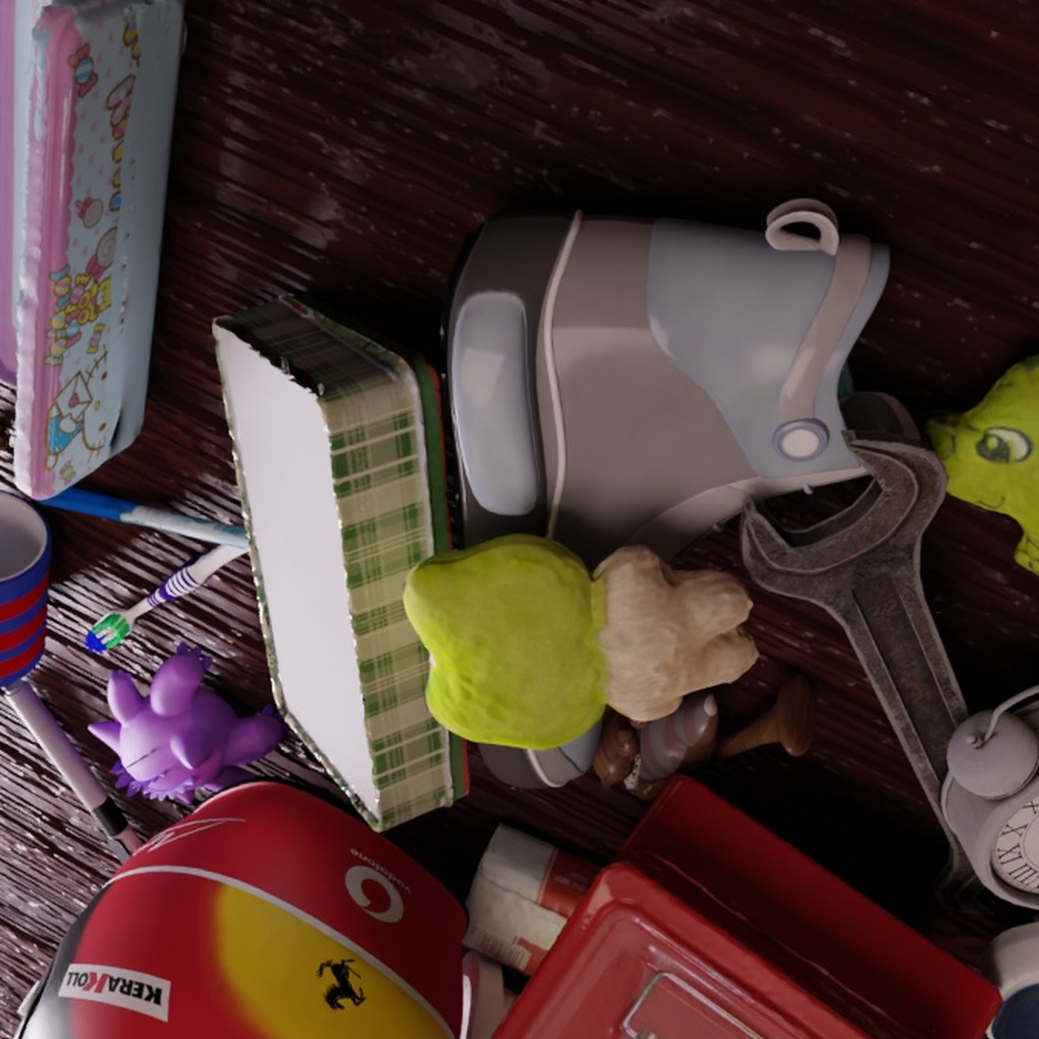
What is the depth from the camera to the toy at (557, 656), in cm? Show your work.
Edges: (427, 672), (750, 598)
True span across the view ≈ 11.5 cm
Span in the image = √((750 - 427)² + (672 - 598)²) = 331 px
Focal length ≈ 1410 px
Depth = focal length × true span / span in the image = 1410 × 11.5 / 331 = 49.0 cm
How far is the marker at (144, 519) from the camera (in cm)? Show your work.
Edges: (56, 495), (248, 539)
True span across the view ≈ 9.3 cm
Span in the image = √((248 - 56)² + (539 - 495)²) = 197 px
Depth = focal length × true span / span in the image = 1410 × 9.3 / 197 = 66.6 cm
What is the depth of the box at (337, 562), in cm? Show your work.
Edges: (297, 298), (385, 830)
True span across the view ≈ 22.2 cm
Span in the image = √((385 - 297)² + (830 - 298)²) = 539 px
Depth = focal length × true span / span in the image = 1410 × 22.2 / 539 = 58.1 cm
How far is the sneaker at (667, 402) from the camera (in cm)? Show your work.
Edges: (444, 321), (868, 321)
True span across the view ≈ 15.9 cm
Span in the image = 868 - 444 = 424 px
Depth = focal length × true span / span in the image = 1410 × 15.9 / 424 = 52.9 cm
